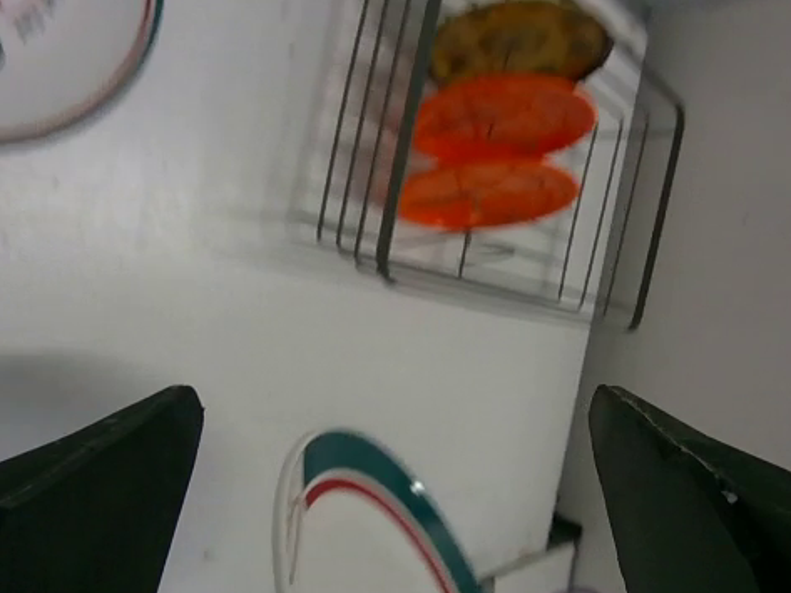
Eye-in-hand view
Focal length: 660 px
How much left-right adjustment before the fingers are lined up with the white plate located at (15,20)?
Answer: 19.4 centimetres left to line up with the white plate located at (15,20).
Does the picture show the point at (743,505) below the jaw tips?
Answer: Yes.
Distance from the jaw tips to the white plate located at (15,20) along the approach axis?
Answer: Close to 24.1 centimetres.
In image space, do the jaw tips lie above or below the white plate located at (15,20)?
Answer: In the photo, the jaw tips are below the white plate located at (15,20).
